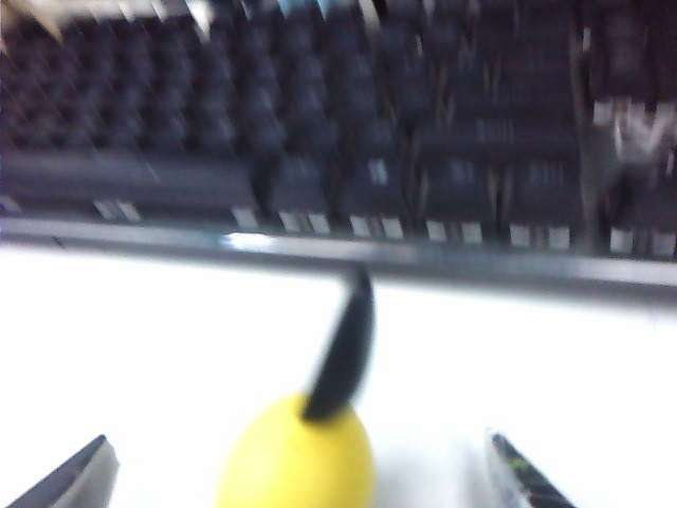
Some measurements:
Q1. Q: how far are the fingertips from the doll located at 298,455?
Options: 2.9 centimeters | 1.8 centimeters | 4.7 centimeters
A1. 1.8 centimeters

